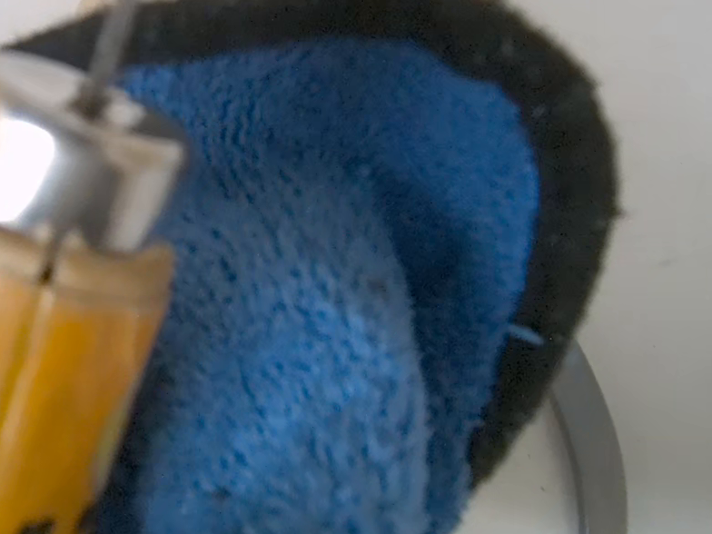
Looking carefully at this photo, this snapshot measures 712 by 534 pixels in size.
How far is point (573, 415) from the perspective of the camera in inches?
9.01

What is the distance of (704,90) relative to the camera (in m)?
0.26

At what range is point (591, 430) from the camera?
228 mm

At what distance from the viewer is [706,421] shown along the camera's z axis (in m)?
0.23

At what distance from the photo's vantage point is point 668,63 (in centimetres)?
26.3

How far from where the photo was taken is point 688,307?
0.787 ft

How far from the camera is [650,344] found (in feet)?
0.78
